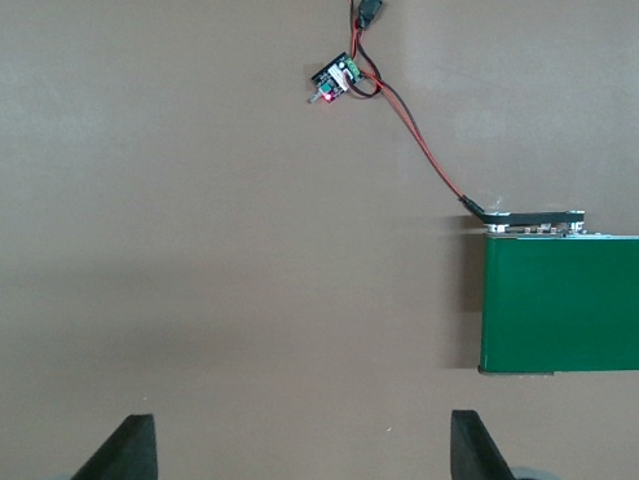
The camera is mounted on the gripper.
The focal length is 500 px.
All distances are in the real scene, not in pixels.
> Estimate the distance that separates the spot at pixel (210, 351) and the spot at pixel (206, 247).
12.7 centimetres.
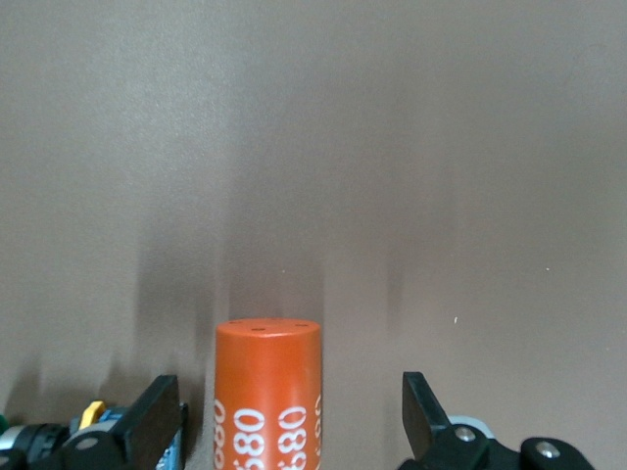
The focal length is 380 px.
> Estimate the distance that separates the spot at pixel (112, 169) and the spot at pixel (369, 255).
13.3 centimetres.
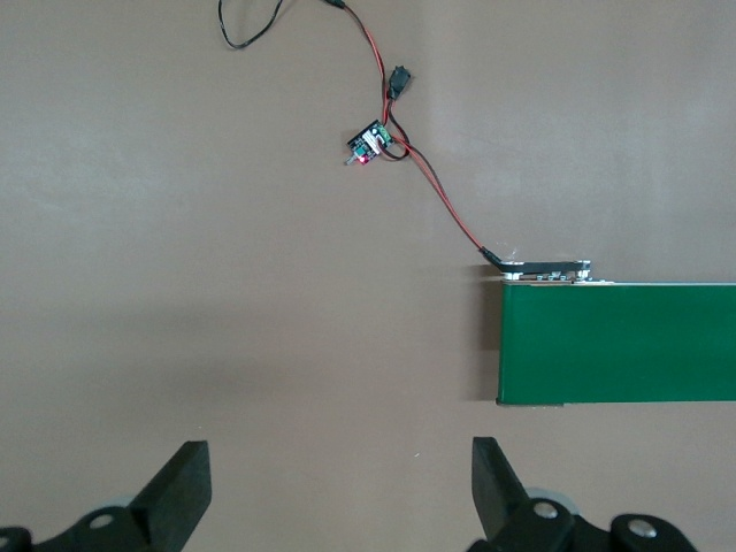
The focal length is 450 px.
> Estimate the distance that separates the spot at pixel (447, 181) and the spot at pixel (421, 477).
41.6 centimetres.
